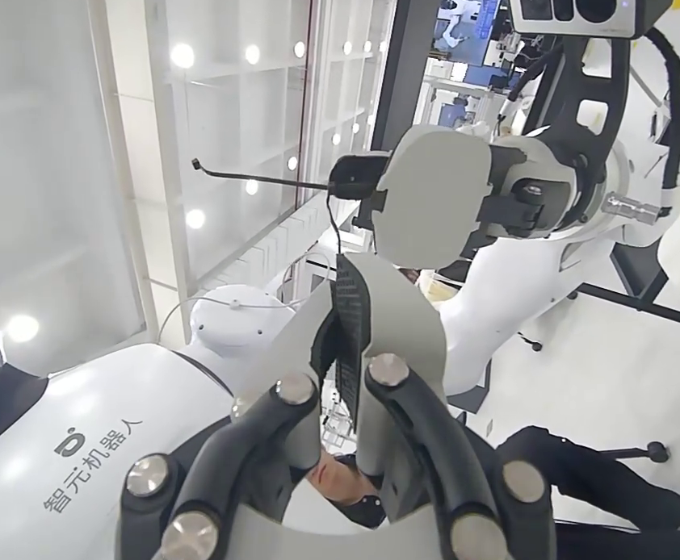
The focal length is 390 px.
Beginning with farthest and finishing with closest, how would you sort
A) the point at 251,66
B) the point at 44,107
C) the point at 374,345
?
the point at 251,66
the point at 44,107
the point at 374,345

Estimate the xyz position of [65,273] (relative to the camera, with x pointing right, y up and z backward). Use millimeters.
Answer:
(-2067, 39, -2905)

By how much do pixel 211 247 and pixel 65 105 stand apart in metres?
1.809

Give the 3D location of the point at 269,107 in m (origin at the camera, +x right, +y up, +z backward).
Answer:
(-0.787, 1.855, -4.066)

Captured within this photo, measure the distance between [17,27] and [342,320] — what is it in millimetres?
3088

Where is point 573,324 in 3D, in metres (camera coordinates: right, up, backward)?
(1.229, -0.244, -2.009)

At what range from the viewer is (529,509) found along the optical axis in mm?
66

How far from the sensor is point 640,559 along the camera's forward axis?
2.409 ft

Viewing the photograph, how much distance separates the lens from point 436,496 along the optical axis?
0.066 m

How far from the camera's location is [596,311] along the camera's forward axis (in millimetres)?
1811

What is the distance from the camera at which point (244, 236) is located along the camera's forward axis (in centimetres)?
443.7

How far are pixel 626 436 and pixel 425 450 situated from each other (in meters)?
1.634

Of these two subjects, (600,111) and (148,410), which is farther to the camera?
(148,410)

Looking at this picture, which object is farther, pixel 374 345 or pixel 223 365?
pixel 223 365

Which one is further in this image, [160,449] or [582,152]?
[160,449]

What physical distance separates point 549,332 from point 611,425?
962 mm

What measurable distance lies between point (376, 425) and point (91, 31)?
10.409 ft

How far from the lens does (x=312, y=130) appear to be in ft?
14.909

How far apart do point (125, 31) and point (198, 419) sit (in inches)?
114.91

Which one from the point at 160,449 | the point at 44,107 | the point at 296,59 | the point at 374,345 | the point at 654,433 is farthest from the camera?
the point at 296,59

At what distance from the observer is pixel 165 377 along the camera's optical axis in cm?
36.2

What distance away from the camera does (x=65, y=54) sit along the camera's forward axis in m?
2.330

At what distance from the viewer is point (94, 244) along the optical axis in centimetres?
303.9
